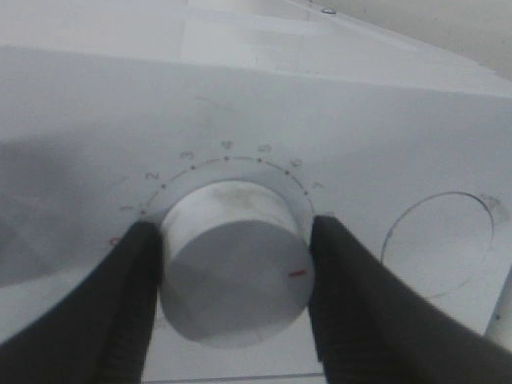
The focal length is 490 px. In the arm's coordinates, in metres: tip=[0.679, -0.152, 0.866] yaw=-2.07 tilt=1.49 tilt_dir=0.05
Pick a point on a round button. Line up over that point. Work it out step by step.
Round button: pixel (433, 241)
Spot straight below the gripper: (228, 257)
Error right in the picture ≈ 0.000 m
Error up in the picture ≈ 0.009 m
Picture right, in the arm's axes = (cos(yaw), sin(yaw)) = (cos(-2.07), sin(-2.07)) = (-0.479, -0.878)
Picture up, in the arm's axes = (-sin(yaw), cos(yaw)) = (0.878, -0.479)
Move = error right × picture right + error up × picture up = 0.000 × (-0.479, -0.878) + 0.009 × (0.878, -0.479) = (0.008, -0.004) m
Target = tip + move = (0.679, -0.152) + (0.008, -0.004) = (0.687, -0.156) m
Distance to move = √(0.008² + (-0.004)²) = 0.009 m
Already lined up (within 0.02 m)? 0.009 < 0.02, so yes
